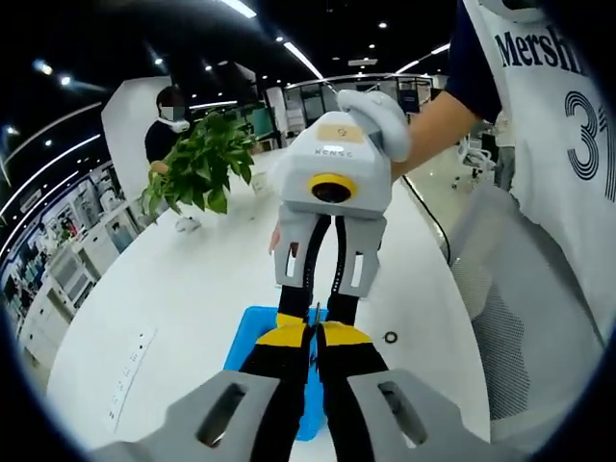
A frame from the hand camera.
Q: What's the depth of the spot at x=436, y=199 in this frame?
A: That's 2.029 metres.
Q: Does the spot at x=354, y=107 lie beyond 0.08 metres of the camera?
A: yes
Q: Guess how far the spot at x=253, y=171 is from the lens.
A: Roughly 1.142 metres from the viewpoint.
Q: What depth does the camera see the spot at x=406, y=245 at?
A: I'd say 0.391 metres.
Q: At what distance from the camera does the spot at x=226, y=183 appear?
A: It's 0.541 metres away.
